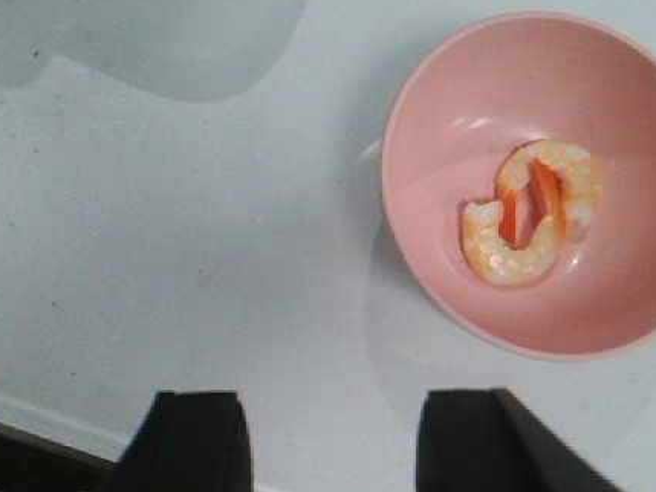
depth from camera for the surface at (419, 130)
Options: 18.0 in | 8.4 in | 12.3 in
12.3 in

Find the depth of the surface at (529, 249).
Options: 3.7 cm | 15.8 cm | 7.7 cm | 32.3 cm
32.3 cm

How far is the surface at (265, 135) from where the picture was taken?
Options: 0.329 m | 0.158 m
0.329 m

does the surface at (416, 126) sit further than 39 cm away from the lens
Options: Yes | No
No

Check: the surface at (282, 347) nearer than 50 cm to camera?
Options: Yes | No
Yes

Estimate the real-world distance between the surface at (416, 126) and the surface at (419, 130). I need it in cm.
0.6 cm.

